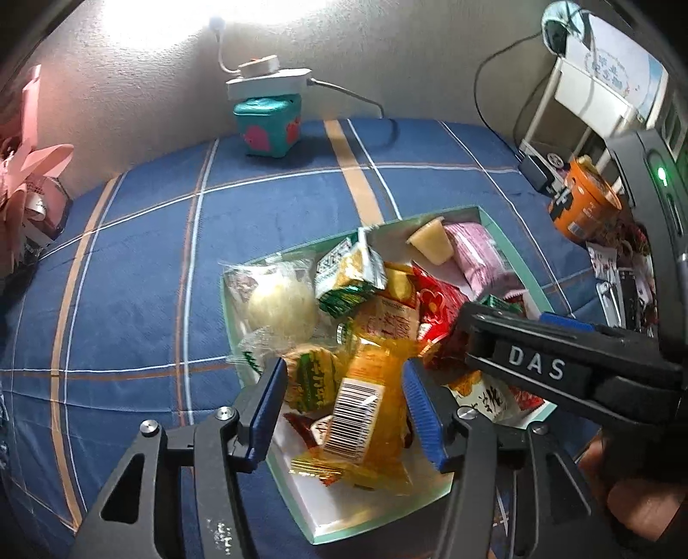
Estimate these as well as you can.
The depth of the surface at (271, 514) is 5.9 inches.
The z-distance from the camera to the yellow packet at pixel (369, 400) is 5.3 inches.
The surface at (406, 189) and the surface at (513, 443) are 12.4 inches apart.
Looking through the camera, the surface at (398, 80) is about 13.8 inches away.
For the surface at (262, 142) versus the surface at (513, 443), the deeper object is the surface at (262, 142).
